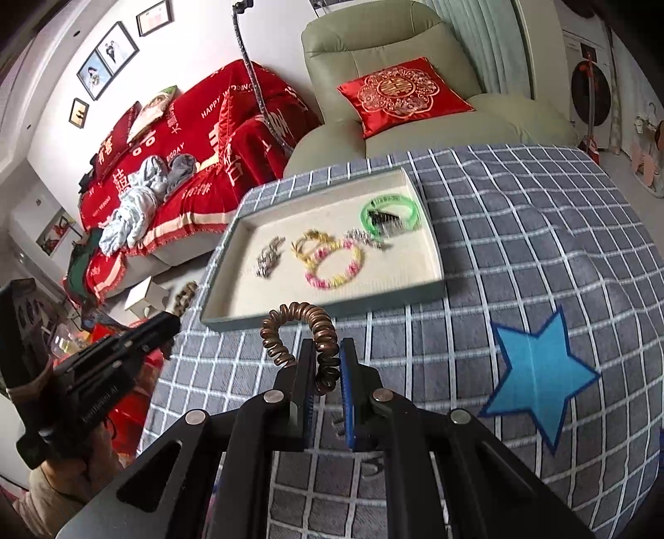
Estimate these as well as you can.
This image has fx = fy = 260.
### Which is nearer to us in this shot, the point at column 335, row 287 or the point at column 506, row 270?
point at column 506, row 270

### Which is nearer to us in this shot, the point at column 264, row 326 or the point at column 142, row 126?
point at column 264, row 326

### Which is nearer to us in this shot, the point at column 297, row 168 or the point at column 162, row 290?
point at column 297, row 168

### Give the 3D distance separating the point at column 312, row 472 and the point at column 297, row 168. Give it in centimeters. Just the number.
71.8

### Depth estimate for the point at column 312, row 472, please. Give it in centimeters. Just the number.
18.0

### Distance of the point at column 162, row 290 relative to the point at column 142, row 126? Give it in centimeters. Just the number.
116.7

